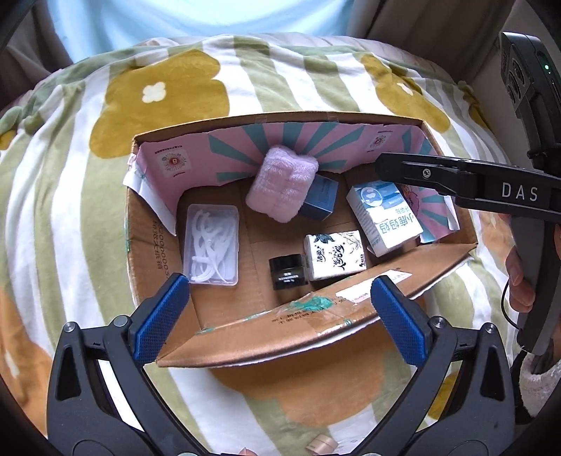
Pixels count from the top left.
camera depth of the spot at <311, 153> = 216 mm
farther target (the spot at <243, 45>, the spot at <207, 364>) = the spot at <243, 45>
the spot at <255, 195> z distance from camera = 199 mm
